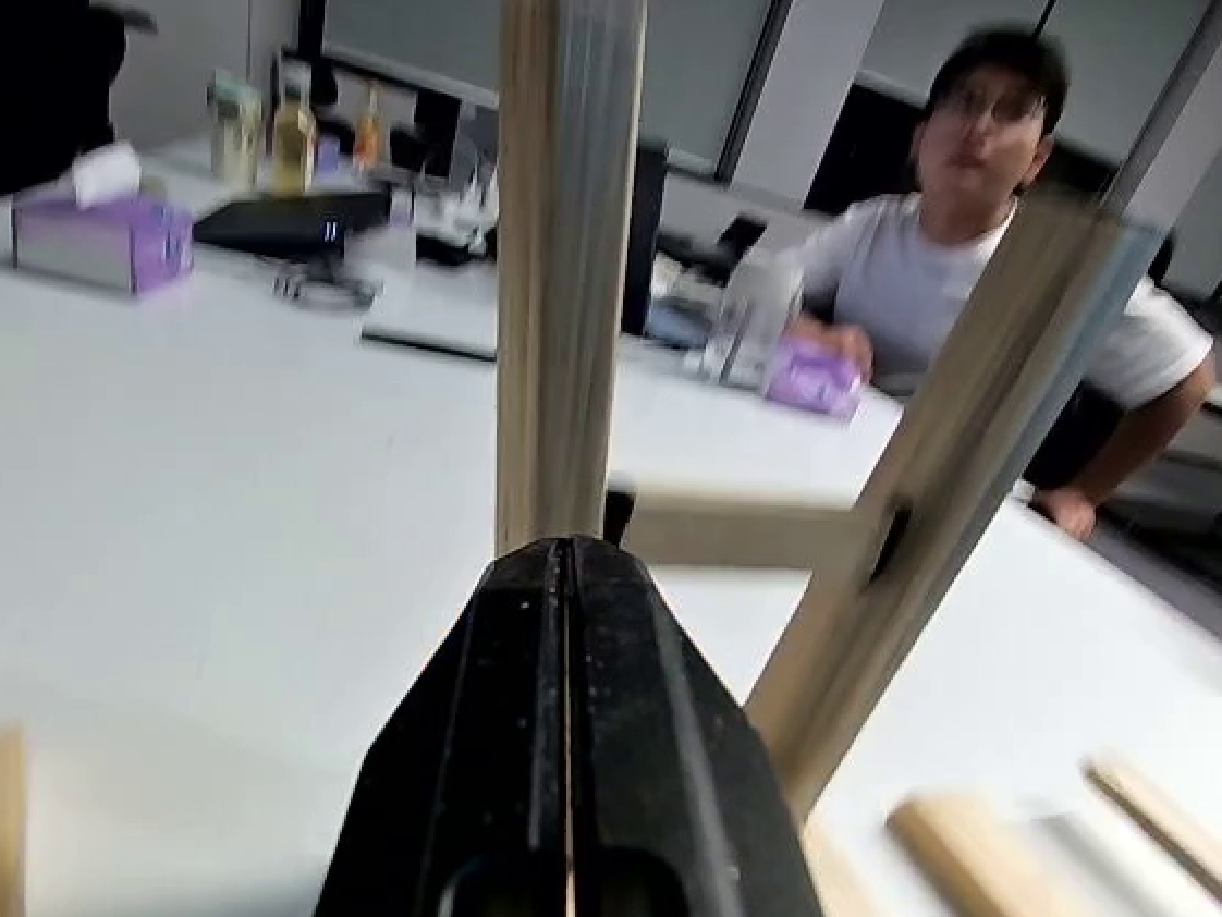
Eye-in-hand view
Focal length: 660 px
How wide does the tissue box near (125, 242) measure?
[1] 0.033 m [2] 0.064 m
2

